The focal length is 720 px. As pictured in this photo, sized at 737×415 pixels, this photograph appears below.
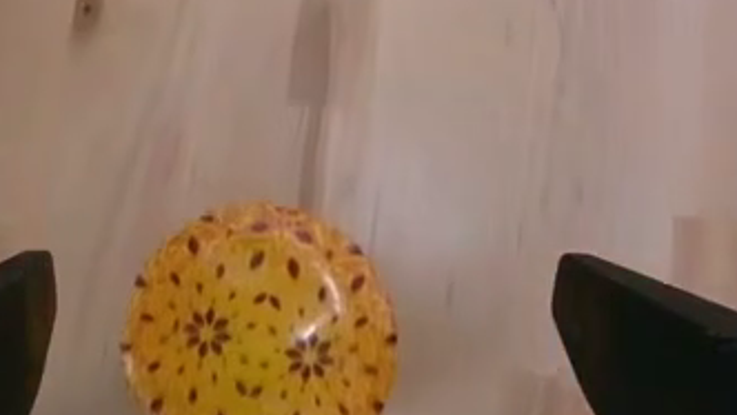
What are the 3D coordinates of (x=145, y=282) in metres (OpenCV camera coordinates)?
(-0.050, 0.017, 0.156)

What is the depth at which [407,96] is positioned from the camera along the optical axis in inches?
8.13

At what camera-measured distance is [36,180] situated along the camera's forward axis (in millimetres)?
189

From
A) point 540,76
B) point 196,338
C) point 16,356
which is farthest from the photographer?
point 540,76

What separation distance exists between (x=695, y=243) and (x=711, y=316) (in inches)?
5.25

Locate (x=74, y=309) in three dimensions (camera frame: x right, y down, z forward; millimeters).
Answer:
(-80, 28, 188)

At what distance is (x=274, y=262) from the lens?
0.521 feet

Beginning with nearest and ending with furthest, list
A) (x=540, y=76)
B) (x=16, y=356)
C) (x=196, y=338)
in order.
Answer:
(x=16, y=356) < (x=196, y=338) < (x=540, y=76)

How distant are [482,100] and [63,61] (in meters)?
0.120

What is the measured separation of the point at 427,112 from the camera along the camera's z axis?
207 mm

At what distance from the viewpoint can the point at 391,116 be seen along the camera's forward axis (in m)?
0.205

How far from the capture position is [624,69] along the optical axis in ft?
0.710

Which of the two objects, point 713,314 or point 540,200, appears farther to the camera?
point 540,200

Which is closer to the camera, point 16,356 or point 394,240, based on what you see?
point 16,356

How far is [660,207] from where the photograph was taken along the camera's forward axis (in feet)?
0.704

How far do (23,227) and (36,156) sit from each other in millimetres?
20

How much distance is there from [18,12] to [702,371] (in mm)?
187

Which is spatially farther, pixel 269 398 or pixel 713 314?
pixel 269 398

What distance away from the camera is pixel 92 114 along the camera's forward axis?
0.192 metres

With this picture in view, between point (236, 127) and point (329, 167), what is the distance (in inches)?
1.12

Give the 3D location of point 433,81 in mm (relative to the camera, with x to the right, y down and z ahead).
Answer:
(18, -36, 208)

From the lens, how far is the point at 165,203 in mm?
194

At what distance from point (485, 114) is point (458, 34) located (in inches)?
0.95
